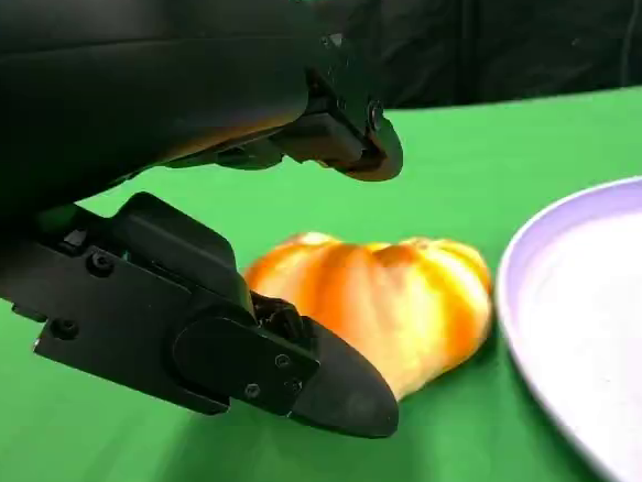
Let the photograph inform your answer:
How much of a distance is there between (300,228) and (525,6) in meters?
0.606

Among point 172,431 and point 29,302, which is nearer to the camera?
point 29,302

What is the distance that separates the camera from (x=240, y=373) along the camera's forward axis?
0.293ft

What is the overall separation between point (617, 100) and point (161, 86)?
1.426ft

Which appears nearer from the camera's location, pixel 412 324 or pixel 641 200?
pixel 412 324

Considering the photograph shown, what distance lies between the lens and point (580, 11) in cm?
64.1

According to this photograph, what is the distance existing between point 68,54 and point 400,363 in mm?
122

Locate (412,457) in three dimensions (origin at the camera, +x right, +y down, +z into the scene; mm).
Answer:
(30, 72, 145)

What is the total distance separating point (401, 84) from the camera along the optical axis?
769mm

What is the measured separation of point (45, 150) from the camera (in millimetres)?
54

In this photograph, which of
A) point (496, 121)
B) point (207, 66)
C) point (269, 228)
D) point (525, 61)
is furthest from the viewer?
point (525, 61)

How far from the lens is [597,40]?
65.7 cm

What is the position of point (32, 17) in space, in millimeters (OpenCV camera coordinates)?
(-35, -28, 52)

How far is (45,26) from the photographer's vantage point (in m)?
0.053

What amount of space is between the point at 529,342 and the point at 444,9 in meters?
0.671

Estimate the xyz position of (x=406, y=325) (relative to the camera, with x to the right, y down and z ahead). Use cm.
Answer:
(2.9, 2.8, 14.6)

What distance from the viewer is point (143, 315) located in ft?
0.267

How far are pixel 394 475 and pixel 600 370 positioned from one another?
3.29 inches

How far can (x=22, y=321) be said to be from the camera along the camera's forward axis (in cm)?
24.7

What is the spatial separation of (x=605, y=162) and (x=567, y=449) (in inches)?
8.81

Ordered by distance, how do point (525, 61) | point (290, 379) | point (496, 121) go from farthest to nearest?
1. point (525, 61)
2. point (496, 121)
3. point (290, 379)

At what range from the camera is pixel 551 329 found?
17.3 centimetres

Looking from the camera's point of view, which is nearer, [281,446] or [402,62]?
[281,446]
